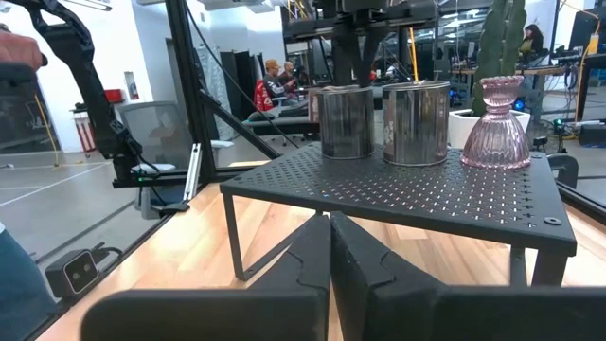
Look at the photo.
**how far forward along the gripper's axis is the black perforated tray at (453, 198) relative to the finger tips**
145 mm

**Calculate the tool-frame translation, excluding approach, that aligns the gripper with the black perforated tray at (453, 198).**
121 mm to the right; 58 mm down

